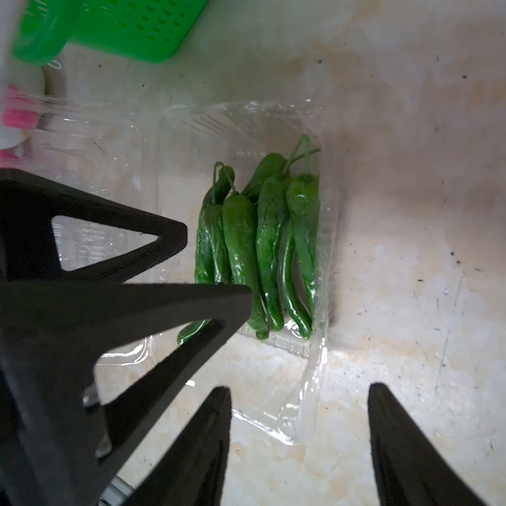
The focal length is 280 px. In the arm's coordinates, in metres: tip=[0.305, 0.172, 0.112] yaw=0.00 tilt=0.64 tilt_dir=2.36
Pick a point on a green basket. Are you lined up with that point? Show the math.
Green basket: pixel (134, 28)
Where the gripper would land if lowered straight down: (370, 327)
Offset right in the image ≈ -0.155 m
Offset up in the image ≈ 0.193 m
Image right, in the arm's axes = (cos(yaw), sin(yaw)) = (cos(0.00), sin(0.00)) = (1.000, 0.000)
Image up, in the arm's axes = (-sin(yaw), cos(yaw)) = (0.000, 1.000)
Move = offset right × image right + offset up × image up = -0.155 × (1.000, 0.000) + 0.193 × (0.000, 1.000) = (-0.155, 0.193) m
Goal = tip + move = (0.305, 0.172) + (-0.155, 0.193) = (0.150, 0.365) m
Distance to move = √((-0.155)² + 0.193²) = 0.248 m
Lined up (within 0.02 m)? 0.248 ≥ 0.02, so no
